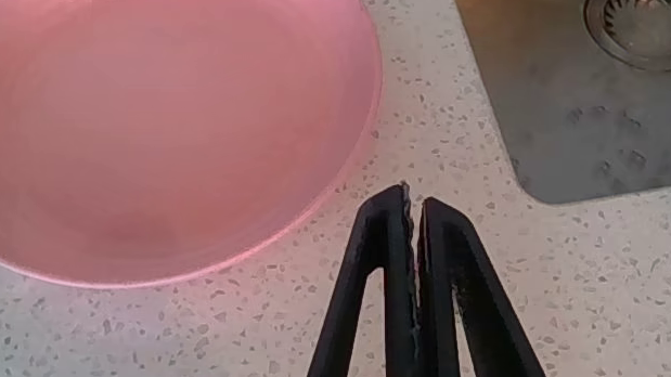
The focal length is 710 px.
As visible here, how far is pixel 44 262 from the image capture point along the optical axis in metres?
0.27

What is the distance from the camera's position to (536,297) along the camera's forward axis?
290mm

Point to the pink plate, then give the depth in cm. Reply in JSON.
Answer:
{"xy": [146, 95], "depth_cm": 34.7}

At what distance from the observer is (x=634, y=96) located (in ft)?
1.89

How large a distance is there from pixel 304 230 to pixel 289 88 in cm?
7.0

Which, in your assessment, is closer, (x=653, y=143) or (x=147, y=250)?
(x=147, y=250)

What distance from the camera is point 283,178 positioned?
0.30m

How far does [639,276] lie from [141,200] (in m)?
0.22

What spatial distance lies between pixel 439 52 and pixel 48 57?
0.643 ft

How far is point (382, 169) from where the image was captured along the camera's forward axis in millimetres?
325

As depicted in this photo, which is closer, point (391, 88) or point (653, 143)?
point (391, 88)

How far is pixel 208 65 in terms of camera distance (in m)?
0.35

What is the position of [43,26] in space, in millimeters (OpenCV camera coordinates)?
(-149, -82, 366)

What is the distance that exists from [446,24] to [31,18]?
0.21 meters

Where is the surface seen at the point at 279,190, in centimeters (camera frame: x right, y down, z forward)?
(-2.4, 0.1, 30.1)

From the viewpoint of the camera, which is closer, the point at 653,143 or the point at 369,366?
the point at 369,366

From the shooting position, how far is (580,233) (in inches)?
11.97

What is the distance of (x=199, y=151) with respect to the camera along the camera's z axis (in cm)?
32.9
